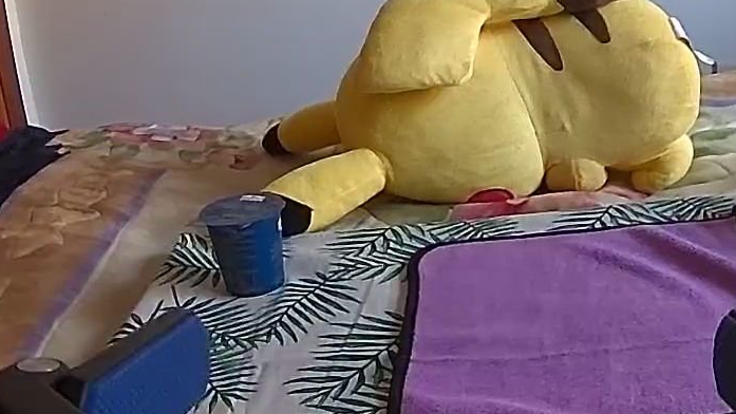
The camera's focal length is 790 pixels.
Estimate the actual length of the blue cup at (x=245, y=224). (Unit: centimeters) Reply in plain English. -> Lengthwise, the blue cup at (x=245, y=224) comes in at around 7.8 cm.
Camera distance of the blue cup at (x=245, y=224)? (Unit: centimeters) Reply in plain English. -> The depth of the blue cup at (x=245, y=224) is 56.5 cm.
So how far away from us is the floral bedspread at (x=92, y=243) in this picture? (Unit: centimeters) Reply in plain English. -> From the viewpoint of this photo, the floral bedspread at (x=92, y=243) is 68.1 cm away.
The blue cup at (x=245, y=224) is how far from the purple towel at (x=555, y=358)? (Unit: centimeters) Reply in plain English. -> Measured point to point, the purple towel at (x=555, y=358) and the blue cup at (x=245, y=224) are 24.9 cm apart.
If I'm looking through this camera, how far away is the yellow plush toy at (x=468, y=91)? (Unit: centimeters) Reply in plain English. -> The yellow plush toy at (x=468, y=91) appears at a camera distance of 75.9 cm.
